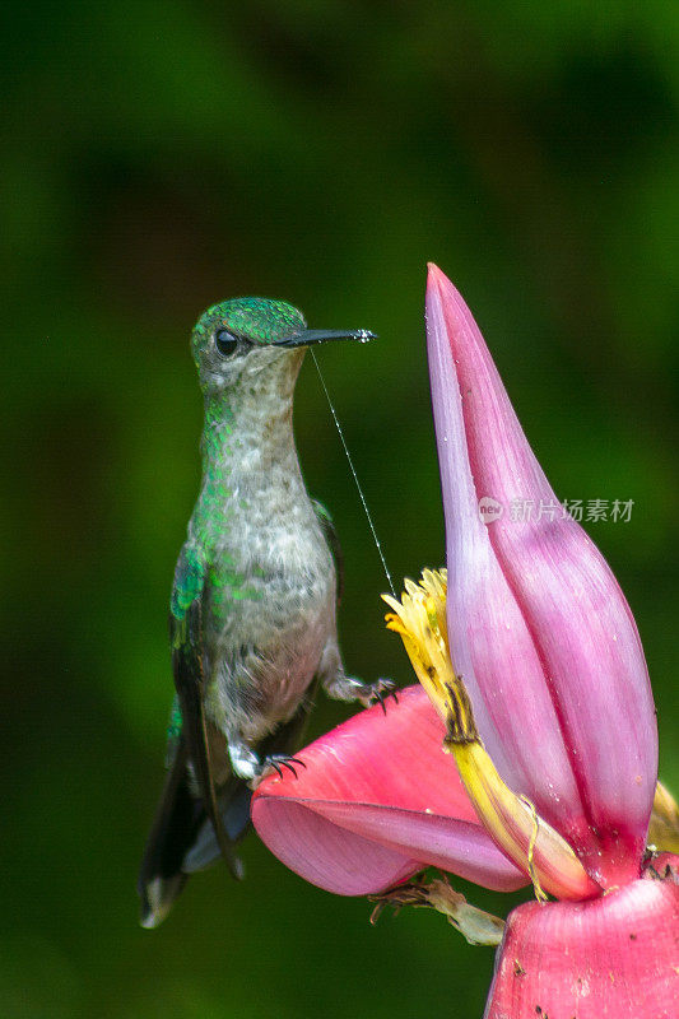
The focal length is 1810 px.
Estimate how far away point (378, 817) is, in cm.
23.3
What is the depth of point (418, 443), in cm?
42.9
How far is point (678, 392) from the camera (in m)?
0.42
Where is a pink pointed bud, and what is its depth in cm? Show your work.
Location: (534, 618)
Opposite edges: (432, 266), (621, 878)
Span in pixels = √((621 - 432)² + (878 - 266)²) = 641 px
True span ≈ 8.3 cm
Depth = focal length · true span / span in pixels = 1810 · 8.3 / 641 = 23.4 cm
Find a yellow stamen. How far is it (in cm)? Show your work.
Location: (470, 748)
Opposite edges: (407, 582), (559, 896)
Span in pixels = √((559 - 407)² + (896 - 582)²) = 349 px
True span ≈ 4.5 cm
Depth = focal length · true span / span in pixels = 1810 · 4.5 / 349 = 23.3 cm
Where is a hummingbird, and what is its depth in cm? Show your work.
Location: (245, 598)
Opposite edges: (163, 919), (275, 302)
Span in pixels = √((275 - 163)² + (919 - 302)²) = 627 px
True span ≈ 9.9 cm
Depth = focal length · true span / span in pixels = 1810 · 9.9 / 627 = 28.6 cm
